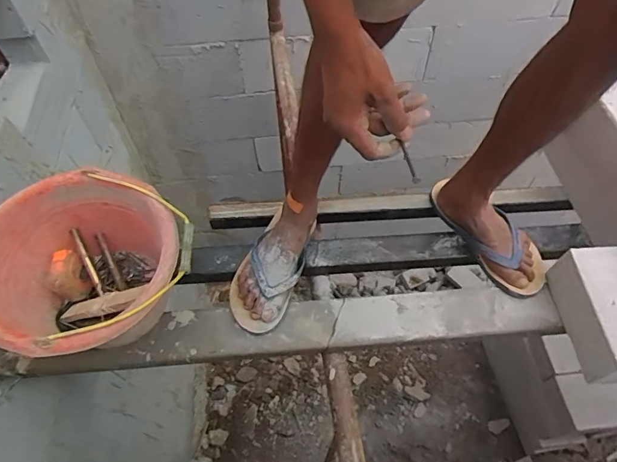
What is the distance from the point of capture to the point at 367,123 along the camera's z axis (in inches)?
18.18

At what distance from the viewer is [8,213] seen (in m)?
0.69

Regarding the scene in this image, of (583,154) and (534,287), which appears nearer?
(534,287)

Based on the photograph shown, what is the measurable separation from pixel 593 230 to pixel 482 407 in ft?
6.11

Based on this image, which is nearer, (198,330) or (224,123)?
(198,330)

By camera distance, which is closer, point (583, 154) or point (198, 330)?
point (198, 330)

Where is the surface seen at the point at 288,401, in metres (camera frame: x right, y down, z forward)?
(-0.113, 0.956, 2.508)

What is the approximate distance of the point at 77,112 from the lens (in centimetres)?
130.5

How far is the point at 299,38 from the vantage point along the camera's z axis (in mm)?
1410

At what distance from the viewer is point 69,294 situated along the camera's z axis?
0.80 meters

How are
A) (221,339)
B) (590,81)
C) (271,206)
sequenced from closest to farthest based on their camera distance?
(590,81) < (221,339) < (271,206)

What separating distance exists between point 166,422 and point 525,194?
1.78 meters

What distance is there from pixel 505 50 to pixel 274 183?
116.1 centimetres

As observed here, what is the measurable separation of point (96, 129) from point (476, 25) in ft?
4.10

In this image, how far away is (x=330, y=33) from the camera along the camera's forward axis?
1.368 feet

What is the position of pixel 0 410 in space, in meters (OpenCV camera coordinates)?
(-0.587, 0.341, 0.838)

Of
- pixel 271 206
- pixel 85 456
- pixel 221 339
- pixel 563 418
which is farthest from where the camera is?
pixel 563 418

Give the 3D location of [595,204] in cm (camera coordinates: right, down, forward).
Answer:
(57.7, -5.4, 91.4)

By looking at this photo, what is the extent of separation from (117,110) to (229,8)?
54.5cm

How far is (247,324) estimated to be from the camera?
794 mm

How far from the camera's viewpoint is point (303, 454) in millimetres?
2327

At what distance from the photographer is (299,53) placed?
56.14 inches

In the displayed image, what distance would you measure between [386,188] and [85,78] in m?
1.30
